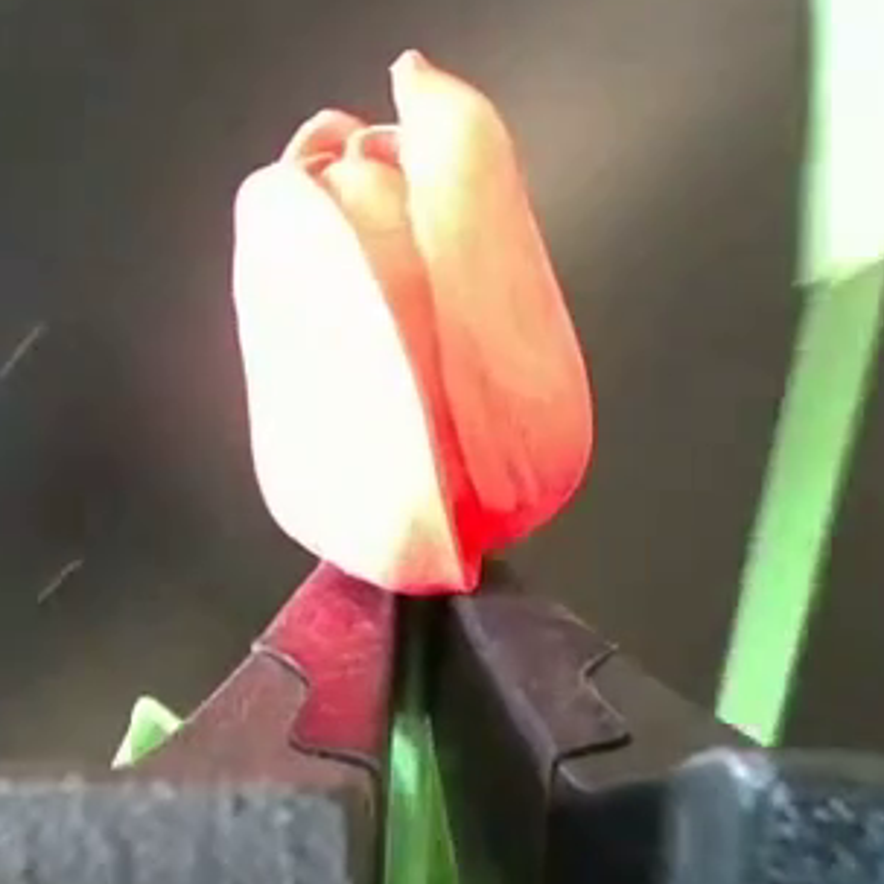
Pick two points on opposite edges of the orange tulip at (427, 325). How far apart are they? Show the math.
Actual size ≈ 2.8 cm
Edges: (245, 386), (555, 283)
Size in pixels = √((555 - 245)² + (386 - 283)²) = 327 px
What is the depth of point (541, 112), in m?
0.20
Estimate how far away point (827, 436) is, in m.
0.21
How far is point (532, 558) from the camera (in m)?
0.20
